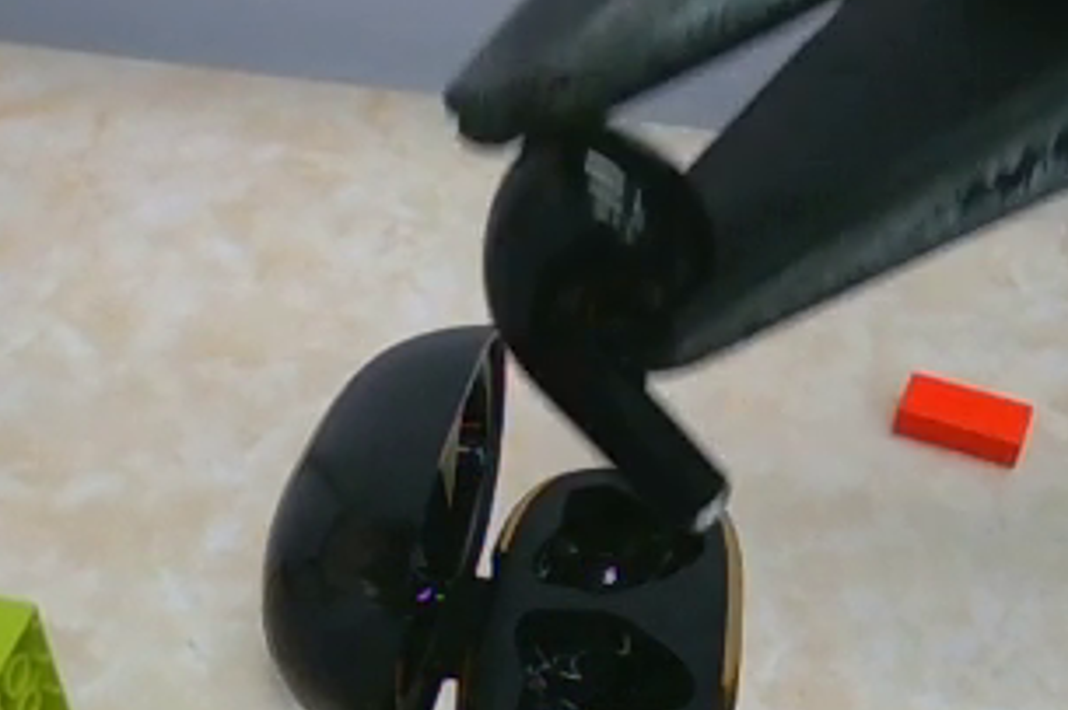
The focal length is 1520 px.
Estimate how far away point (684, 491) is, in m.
0.13
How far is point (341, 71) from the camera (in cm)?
81.8
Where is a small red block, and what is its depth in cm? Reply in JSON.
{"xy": [954, 414], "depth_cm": 59.6}
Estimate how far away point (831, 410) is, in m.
0.61
